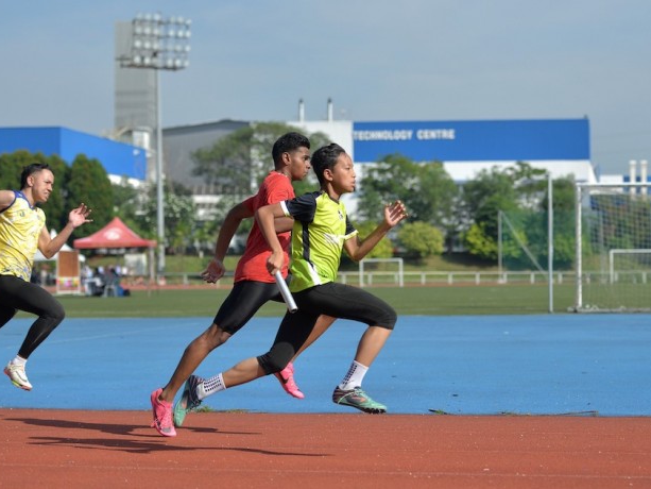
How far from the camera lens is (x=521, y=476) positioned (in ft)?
19.4

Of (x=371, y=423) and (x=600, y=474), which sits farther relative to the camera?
(x=371, y=423)

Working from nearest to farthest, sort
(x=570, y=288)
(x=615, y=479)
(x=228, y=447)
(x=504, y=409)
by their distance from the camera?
1. (x=615, y=479)
2. (x=228, y=447)
3. (x=504, y=409)
4. (x=570, y=288)

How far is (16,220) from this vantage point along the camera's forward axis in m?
9.03

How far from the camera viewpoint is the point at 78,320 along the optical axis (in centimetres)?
2461

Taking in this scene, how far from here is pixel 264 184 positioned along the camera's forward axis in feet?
25.4

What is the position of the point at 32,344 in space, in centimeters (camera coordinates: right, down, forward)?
(-222, 76, 893)

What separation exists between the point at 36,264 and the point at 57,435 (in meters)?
57.4

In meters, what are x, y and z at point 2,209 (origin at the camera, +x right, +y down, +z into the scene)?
(-2.46, -0.26, 8.99)

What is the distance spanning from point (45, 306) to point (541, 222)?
51.8m

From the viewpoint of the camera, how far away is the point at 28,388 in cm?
898

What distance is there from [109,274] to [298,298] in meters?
39.2

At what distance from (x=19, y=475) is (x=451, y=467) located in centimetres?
224

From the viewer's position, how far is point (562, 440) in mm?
7221

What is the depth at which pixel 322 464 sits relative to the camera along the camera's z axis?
6352 millimetres

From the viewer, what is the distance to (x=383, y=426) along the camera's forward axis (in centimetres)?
805

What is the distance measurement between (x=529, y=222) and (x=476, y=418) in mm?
51890

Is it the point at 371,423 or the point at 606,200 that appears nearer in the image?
the point at 371,423

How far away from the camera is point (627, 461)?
637cm

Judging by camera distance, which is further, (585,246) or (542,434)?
(585,246)

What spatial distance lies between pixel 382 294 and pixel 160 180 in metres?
20.8

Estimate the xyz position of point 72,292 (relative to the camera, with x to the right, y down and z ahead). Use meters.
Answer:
(-10.46, 2.00, 48.85)

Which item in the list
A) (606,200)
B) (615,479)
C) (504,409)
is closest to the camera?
(615,479)
